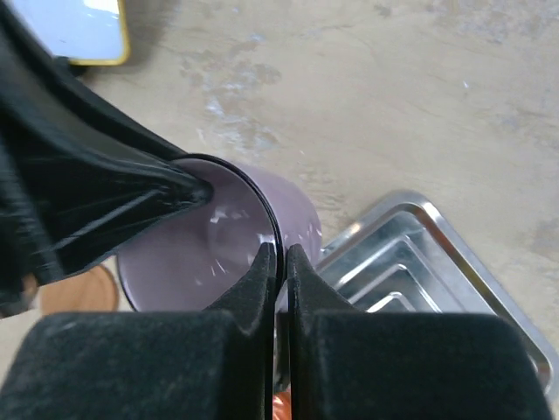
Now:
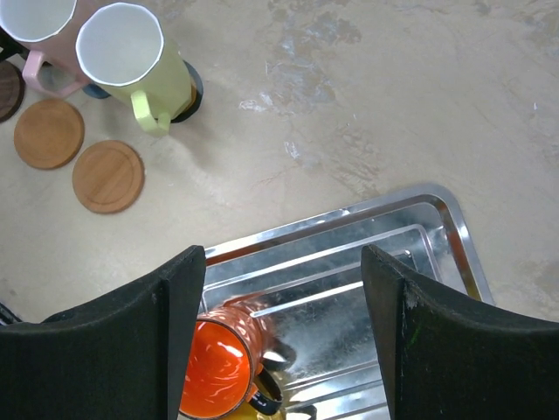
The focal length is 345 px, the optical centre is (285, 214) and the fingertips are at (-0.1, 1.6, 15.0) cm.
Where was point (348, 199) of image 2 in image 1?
[326, 236]
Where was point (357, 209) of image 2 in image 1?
[339, 243]
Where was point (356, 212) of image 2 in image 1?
[339, 246]
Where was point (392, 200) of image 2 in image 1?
[369, 222]
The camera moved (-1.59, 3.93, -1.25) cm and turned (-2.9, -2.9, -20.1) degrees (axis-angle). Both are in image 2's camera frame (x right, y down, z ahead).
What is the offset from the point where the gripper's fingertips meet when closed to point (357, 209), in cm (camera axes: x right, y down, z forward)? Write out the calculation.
Match in image 1: (339, 243)
Lens distortion: small
With the camera's turn undone = (339, 243) rotated by (2.9, 2.9, 20.1) degrees = (346, 246)
Parallax in y = 246 - 209 = 37 px
Pixels from centre = 246 - 214 = 32 px
Depth = (focal length * move down - pixels from centre * move ahead) / parallax = (345 * 3.93 - 32 * (-1.25)) / 37 = (1355.85 - (-40)) / 37 = 1395.85 / 37 = 37.7 cm
Right of the camera = (x - centre x) * depth / focal length = (357 - 285) * 37.7 / 345 = 7.9 cm
Down from the camera = (y - centre y) * depth / focal length = (209 - 214) * 37.7 / 345 = -0.5 cm
Offset = (right, down, depth) - fingertips = (7.9, -0.5, 37.7) - (-0.1, 1.6, 15.0) = (8.0, -2.1, 22.7) cm
Is that point where the fingertips would close? no
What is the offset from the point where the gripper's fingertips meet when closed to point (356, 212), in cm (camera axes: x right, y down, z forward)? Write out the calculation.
Match in image 1: (339, 246)
Lens distortion: small
With the camera's turn undone = (339, 246) rotated by (2.9, 2.9, 20.1) degrees = (345, 249)
Parallax in y = 249 - 212 = 37 px
Pixels from centre = 249 - 214 = 35 px
Depth = (focal length * move down - pixels from centre * move ahead) / parallax = (345 * 3.93 - 35 * (-1.25)) / 37 = (1355.85 - (-43.75)) / 37 = 1399.6 / 37 = 37.8 cm
Right of the camera = (x - centre x) * depth / focal length = (356 - 285) * 37.8 / 345 = 7.8 cm
Down from the camera = (y - centre y) * depth / focal length = (212 - 214) * 37.8 / 345 = -0.2 cm
Offset = (right, down, depth) - fingertips = (7.8, -0.2, 37.8) - (-0.1, 1.6, 15.0) = (7.9, -1.8, 22.8) cm
Is that point where the fingertips would close? no
